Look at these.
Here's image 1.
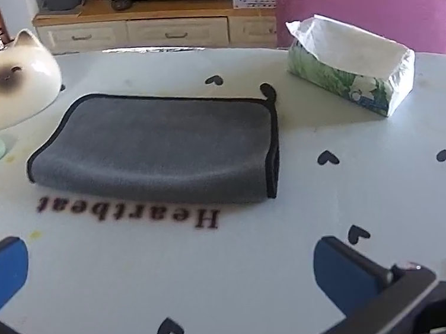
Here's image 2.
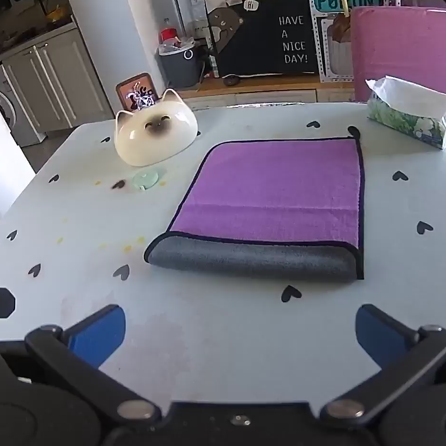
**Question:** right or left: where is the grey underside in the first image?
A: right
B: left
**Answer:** B

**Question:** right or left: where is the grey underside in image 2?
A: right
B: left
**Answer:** A

